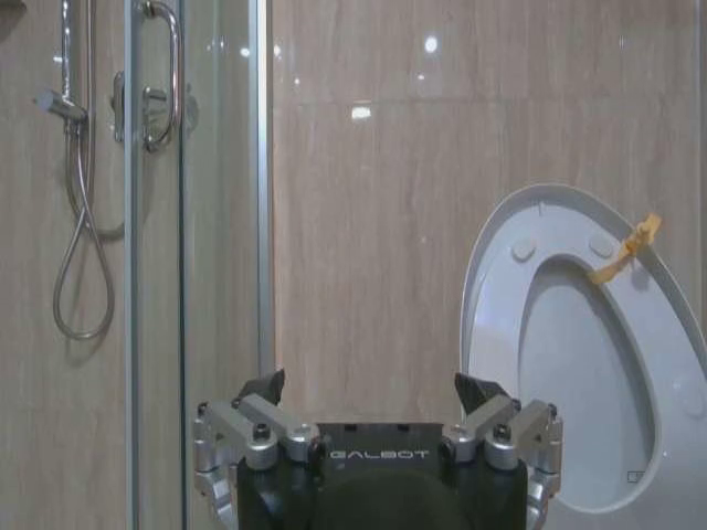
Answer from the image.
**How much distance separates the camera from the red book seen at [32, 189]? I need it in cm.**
Not in this picture.

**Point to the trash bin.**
Not in frame.

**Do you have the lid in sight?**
Yes.

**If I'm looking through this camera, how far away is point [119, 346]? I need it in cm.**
96.3 centimeters.

